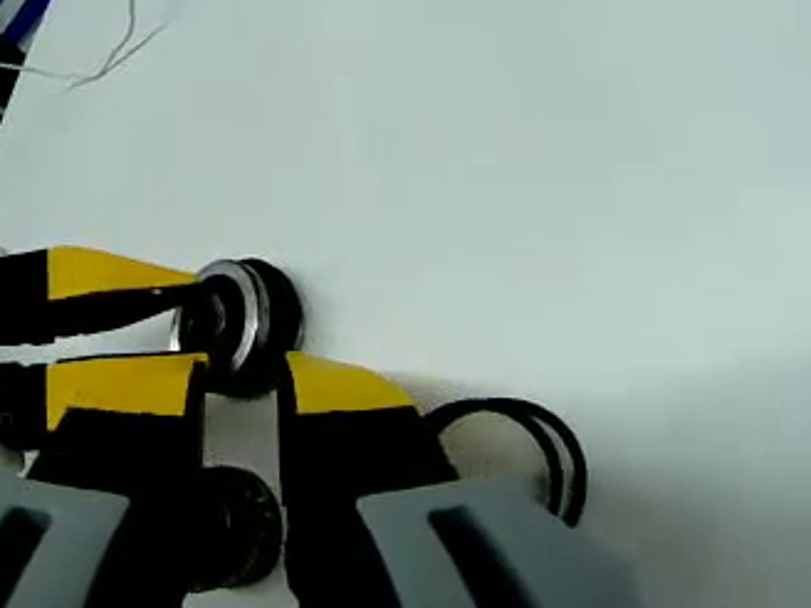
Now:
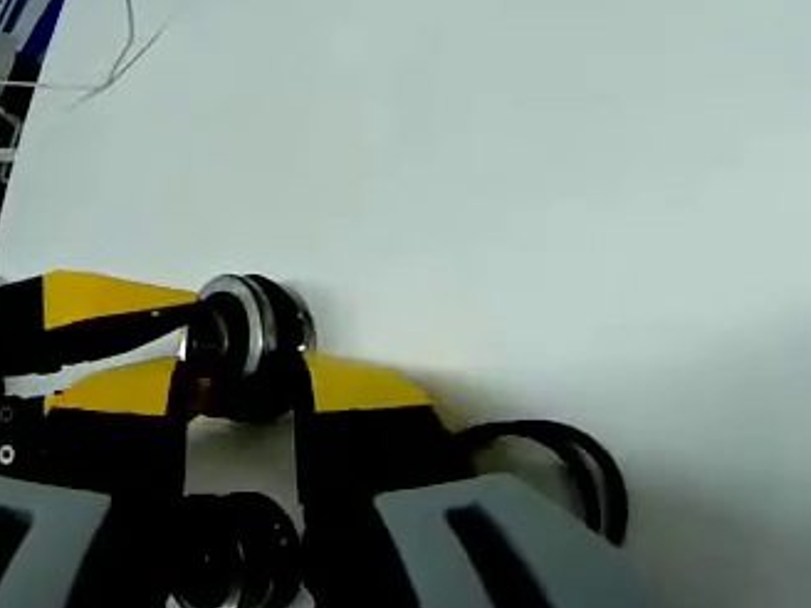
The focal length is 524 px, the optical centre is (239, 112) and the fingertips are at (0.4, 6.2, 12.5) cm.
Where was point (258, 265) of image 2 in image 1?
[253, 250]
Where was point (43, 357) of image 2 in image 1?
[43, 328]
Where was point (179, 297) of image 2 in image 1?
[178, 278]
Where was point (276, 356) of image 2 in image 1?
[268, 338]
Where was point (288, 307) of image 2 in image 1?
[284, 292]
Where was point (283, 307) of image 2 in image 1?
[278, 292]
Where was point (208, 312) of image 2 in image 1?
[208, 294]
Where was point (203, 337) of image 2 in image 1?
[199, 316]
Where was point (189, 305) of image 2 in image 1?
[188, 285]
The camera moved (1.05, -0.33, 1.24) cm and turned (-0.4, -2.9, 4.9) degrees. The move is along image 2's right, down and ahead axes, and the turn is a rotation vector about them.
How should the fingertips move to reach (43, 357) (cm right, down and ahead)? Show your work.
Match in image 1: (43, 328)
Lens distortion: too large to triangulate
Depth by eye ≈ 13.8 cm
Right of the camera ≈ -5.9 cm
Down from the camera ≈ 7.4 cm
From the fingertips = (right, down, depth) - fingertips = (-5.9, 7.4, 13.8) - (0.4, 6.2, 12.5) = (-6.3, 1.2, 1.3) cm
Between the fingers? no
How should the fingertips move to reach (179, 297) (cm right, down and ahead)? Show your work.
Match in image 1: (178, 278)
Lens distortion: small
Without the rotation = (178, 278) rotated by (0.4, 2.9, -4.9) degrees = (219, 277)
Parallax in x = 219 - 179 = 40 px
Pixels from centre = 219 - 239 = -20 px
Depth = (focal length × move right - pixels from centre × move ahead) / parallax = (524 × 1.05 - (-20) × 1.24) / 40 = (550.2 - (-24.8)) / 40 = 575 / 40 = 14.4 cm
Right of the camera ≈ -1.7 cm
Down from the camera ≈ 5.4 cm
From the fingertips = (right, down, depth) - fingertips = (-1.7, 5.4, 14.4) - (0.4, 6.2, 12.5) = (-2.1, -0.8, 1.9) cm
Between the fingers? no
